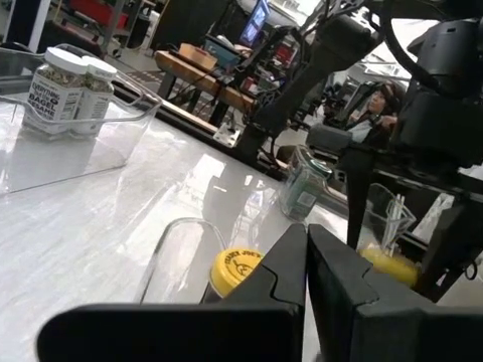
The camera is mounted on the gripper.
how far ahead of the gripper tips is the white-lidded jar located at x=56, y=84 along its axis
(Unit: cm)
approximately 32.2 cm
Is the white-lidded jar located at x=56, y=84 leftwards compared to the claw?
yes
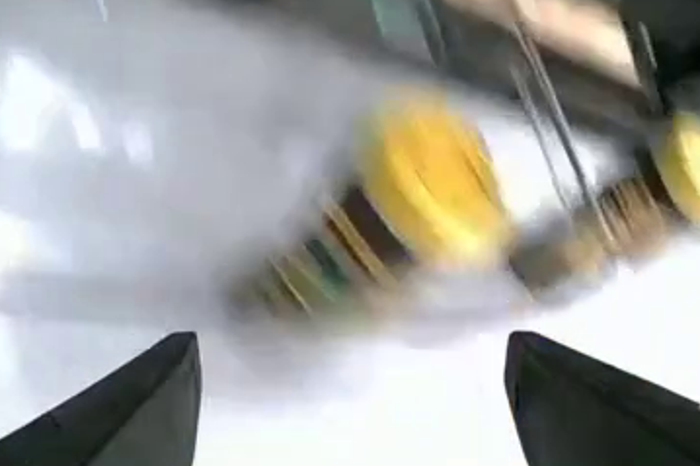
how far ahead of the gripper tips is the yellow lid located at x=427, y=172 along its axis
(Unit: cm)
approximately 7.4 cm
Is the yellow lid located at x=427, y=172 leftwards compared to the claw?
no
